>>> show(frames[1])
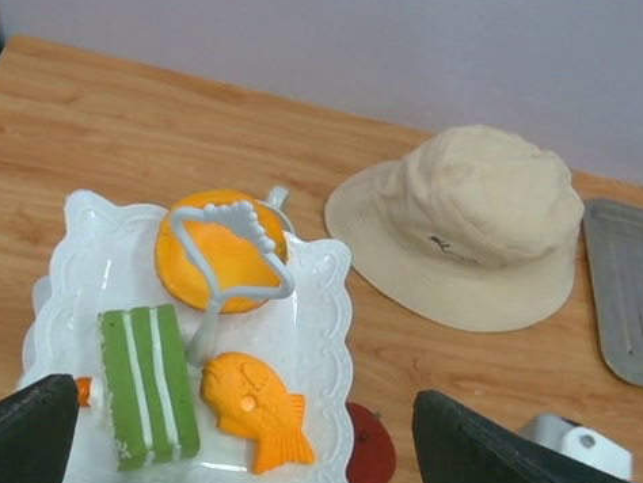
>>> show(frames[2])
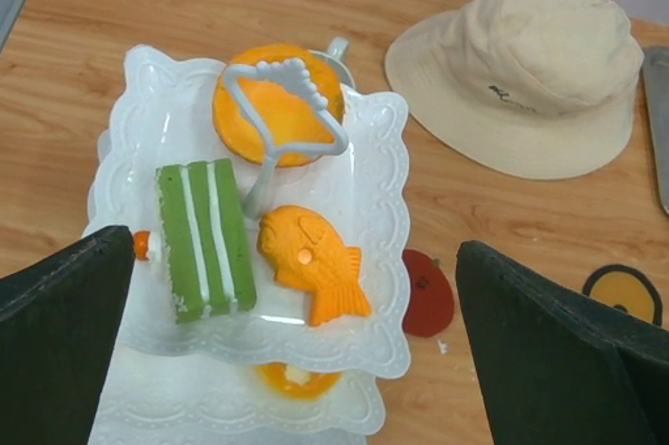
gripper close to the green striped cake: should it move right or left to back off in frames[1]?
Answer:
right
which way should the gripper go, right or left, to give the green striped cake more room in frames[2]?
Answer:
right
